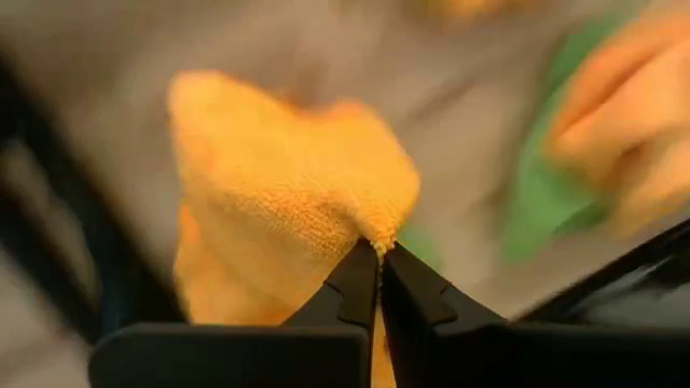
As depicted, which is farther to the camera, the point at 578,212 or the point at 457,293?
the point at 578,212

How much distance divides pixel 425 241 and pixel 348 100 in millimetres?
142

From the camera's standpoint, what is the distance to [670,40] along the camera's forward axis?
0.26m

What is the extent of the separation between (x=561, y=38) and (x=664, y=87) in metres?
0.09

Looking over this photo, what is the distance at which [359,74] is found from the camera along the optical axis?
280mm

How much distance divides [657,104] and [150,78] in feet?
1.21

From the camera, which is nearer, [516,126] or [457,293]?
[457,293]

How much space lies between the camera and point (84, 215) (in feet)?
0.82

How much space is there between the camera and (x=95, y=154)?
10.09 inches

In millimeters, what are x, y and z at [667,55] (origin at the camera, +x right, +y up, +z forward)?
(234, 104, 253)

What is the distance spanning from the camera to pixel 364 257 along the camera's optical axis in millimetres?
89

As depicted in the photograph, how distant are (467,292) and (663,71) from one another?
0.754ft

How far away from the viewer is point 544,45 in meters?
0.30

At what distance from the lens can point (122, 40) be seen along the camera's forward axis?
9.69 inches

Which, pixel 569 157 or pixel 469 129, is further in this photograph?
pixel 469 129

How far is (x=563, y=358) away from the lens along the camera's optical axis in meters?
0.04

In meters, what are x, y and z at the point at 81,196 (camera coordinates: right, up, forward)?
(-0.194, 0.000, 0.252)

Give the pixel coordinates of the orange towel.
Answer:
[376,229]
